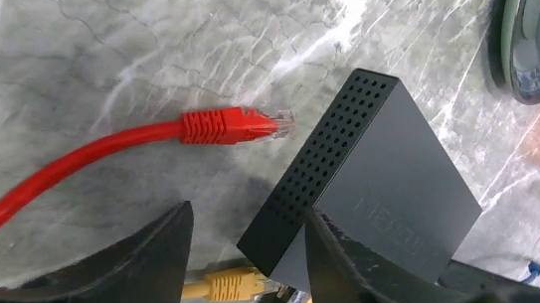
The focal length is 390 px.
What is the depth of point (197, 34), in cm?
13.0
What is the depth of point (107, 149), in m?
0.12
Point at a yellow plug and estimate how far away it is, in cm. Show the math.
Position in the image: (236, 283)
Edge pixels: (225, 270), (227, 300)
Span in pixels = √((227 − 225)² + (300 − 270)²) = 30 px
Physical span ≈ 1.3 cm
Depth = focal length × physical span ÷ span in pixels = 390 × 1.3 ÷ 30 = 16.9 cm
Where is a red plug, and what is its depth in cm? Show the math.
Position in the image: (231, 124)
Edge pixels: (237, 107), (237, 142)
Span in pixels = 142 − 107 = 35 px
Physical span ≈ 1.2 cm
Depth = focal length × physical span ÷ span in pixels = 390 × 1.2 ÷ 35 = 13.4 cm
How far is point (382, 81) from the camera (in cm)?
15.1
